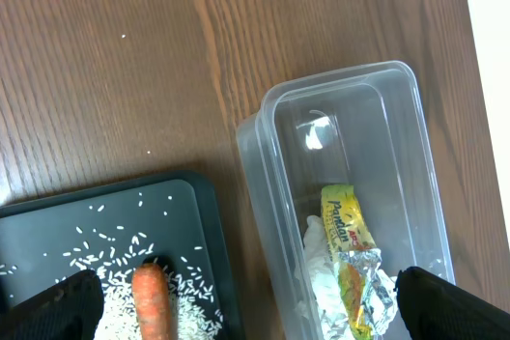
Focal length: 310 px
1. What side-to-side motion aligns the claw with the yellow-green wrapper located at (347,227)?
right: 4.0 in
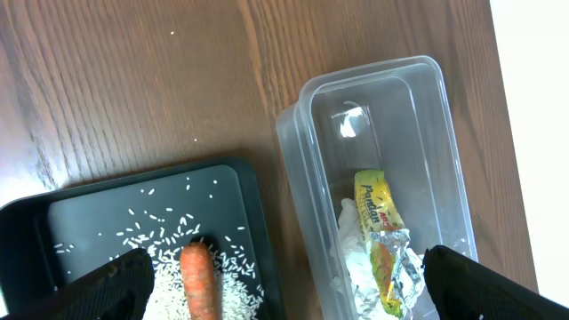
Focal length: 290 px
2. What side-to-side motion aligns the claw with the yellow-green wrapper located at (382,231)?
right: 3.9 in
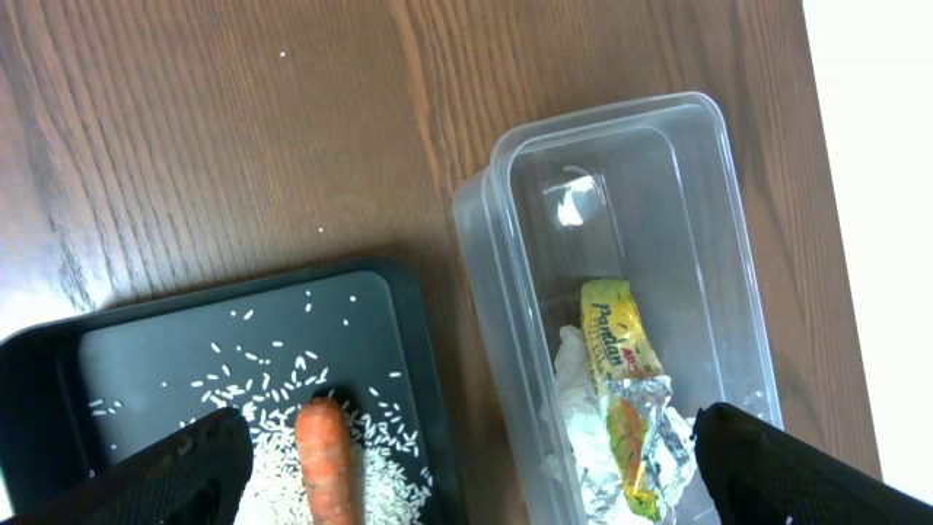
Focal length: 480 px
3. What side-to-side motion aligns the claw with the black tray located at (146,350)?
left: 6.6 in
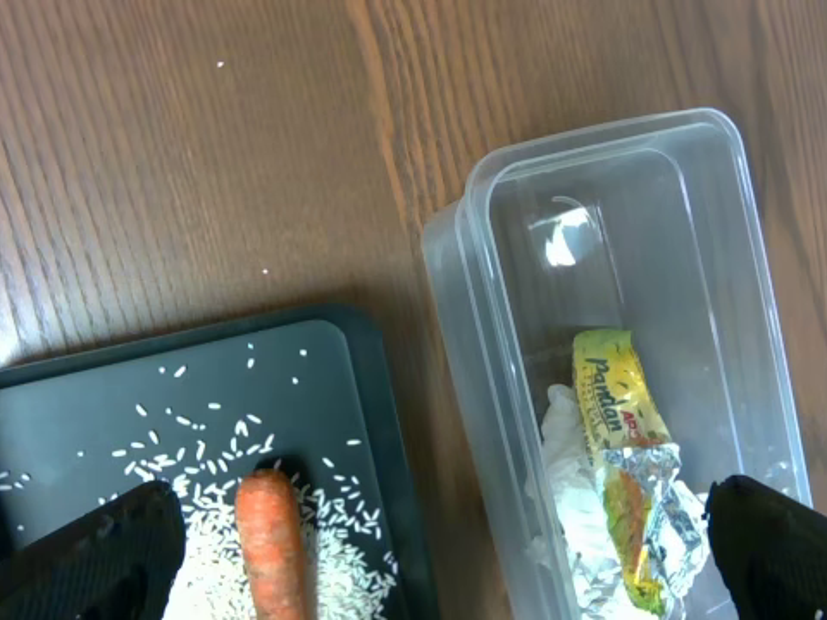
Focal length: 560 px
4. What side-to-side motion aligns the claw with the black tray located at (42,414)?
left: 6.9 in
